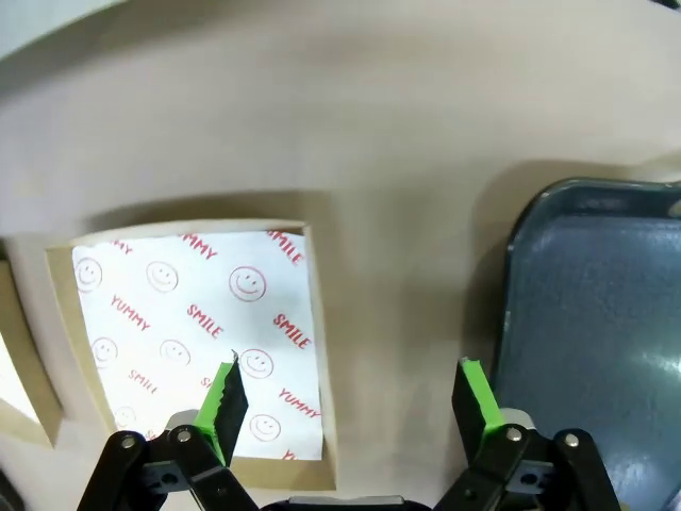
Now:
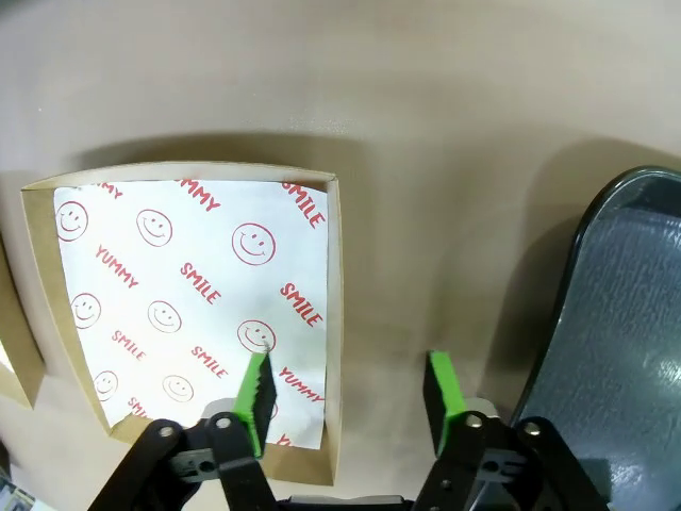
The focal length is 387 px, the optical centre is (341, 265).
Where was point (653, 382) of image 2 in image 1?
[621, 367]
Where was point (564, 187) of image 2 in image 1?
[502, 207]
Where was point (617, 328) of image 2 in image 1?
[573, 322]
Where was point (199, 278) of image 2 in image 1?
[203, 317]
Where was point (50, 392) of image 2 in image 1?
[69, 433]
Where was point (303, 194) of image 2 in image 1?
[285, 239]
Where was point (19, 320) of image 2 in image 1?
[38, 369]
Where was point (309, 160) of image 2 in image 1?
[286, 210]
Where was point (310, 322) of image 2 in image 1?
[301, 345]
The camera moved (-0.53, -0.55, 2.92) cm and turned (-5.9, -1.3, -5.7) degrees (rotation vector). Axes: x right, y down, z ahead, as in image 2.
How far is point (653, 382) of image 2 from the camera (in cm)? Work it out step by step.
Same point in image 1: (621, 367)
Lens distortion: too large to triangulate
Depth ≈ 15.0 cm
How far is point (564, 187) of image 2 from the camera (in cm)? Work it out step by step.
Same point in image 1: (502, 207)
Lens distortion: too large to triangulate
Depth ≈ 12.4 cm
